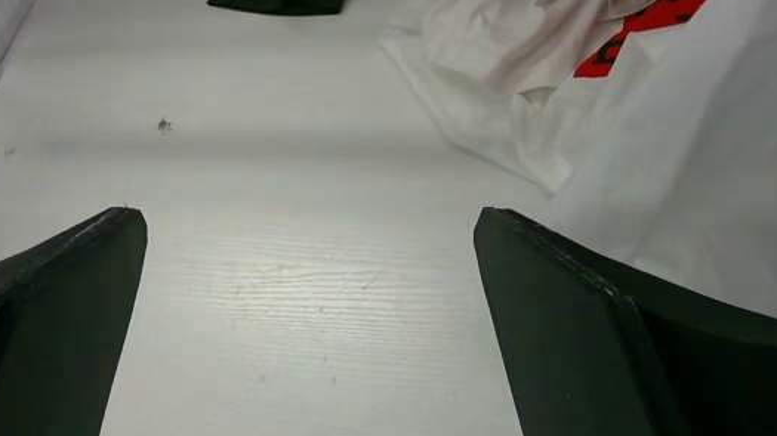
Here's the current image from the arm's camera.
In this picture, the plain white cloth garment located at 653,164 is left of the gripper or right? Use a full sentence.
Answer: To center on the plain white cloth garment located at 653,164, the arm must translate right.
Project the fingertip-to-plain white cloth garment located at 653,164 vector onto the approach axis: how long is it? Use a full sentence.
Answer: Projected onto the approach axis, the distance from the fingertips to the plain white cloth garment located at 653,164 comes to 4.5 cm.
